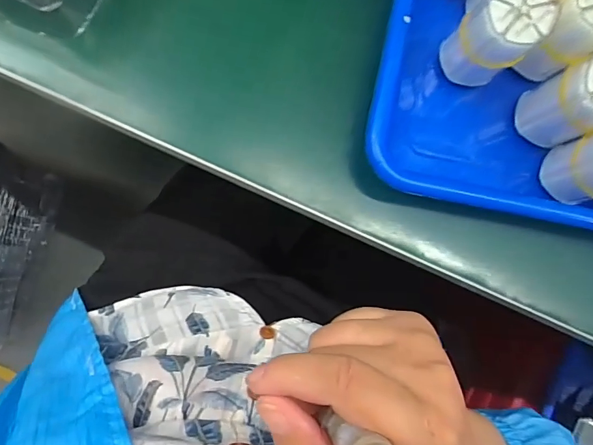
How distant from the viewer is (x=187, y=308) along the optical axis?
342 millimetres

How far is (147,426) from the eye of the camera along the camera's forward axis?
0.235 metres

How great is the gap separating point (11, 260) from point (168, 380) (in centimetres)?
75.0

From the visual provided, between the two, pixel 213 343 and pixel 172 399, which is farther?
pixel 213 343

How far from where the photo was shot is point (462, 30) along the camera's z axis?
0.887ft

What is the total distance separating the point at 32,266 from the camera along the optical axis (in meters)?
0.874

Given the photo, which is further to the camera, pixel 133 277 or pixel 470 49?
pixel 133 277

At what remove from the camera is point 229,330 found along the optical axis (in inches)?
12.74

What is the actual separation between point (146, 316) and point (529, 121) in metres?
0.317

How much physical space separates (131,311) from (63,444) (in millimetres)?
161

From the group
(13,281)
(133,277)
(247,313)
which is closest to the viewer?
(247,313)

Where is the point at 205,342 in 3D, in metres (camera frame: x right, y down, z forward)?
(-0.074, 0.095, 0.310)

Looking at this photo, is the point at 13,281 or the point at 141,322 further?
the point at 13,281

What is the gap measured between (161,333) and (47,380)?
0.089 m

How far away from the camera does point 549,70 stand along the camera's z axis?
0.291 m

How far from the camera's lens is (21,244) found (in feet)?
2.695

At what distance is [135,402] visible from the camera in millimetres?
245

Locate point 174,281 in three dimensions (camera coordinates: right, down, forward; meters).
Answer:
(-0.120, 0.058, 0.376)

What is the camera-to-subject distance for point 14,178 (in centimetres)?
75.3

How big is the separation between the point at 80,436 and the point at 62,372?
102 mm

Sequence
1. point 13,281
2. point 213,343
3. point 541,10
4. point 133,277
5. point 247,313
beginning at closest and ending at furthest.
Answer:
1. point 541,10
2. point 213,343
3. point 247,313
4. point 133,277
5. point 13,281

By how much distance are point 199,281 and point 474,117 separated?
0.867 feet

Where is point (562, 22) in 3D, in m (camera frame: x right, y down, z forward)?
(0.146, -0.112, 0.259)
